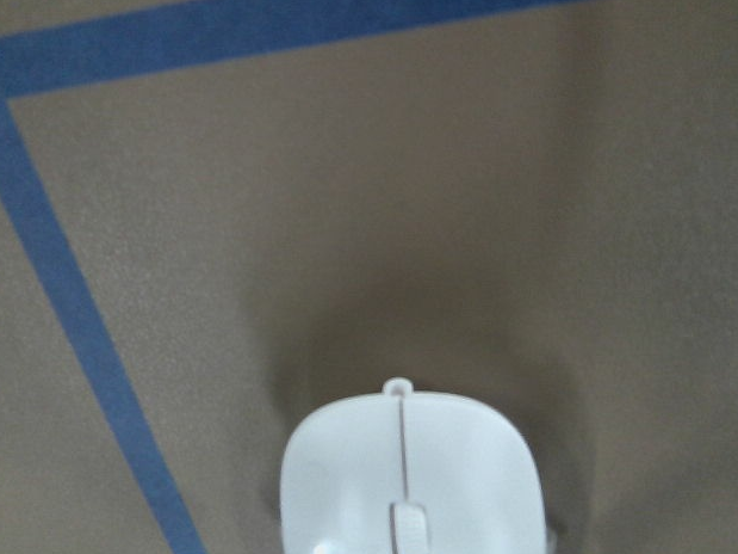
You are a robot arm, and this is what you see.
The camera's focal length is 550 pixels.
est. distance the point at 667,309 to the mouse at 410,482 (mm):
66
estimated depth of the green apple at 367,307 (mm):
not in view
